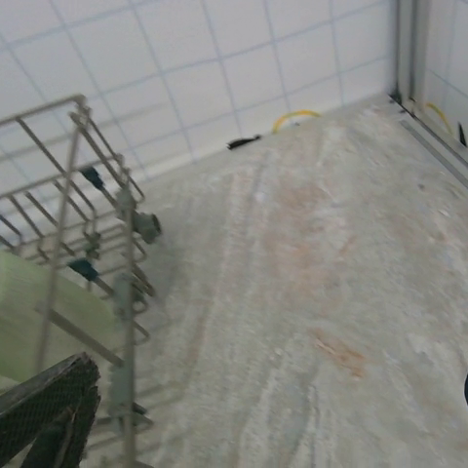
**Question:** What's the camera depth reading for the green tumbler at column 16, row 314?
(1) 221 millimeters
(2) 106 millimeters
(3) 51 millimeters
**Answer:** (1) 221 millimeters

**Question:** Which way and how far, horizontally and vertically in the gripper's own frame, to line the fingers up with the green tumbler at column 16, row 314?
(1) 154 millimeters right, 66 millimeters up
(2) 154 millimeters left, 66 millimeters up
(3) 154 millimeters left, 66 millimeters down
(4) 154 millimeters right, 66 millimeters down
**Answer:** (3) 154 millimeters left, 66 millimeters down

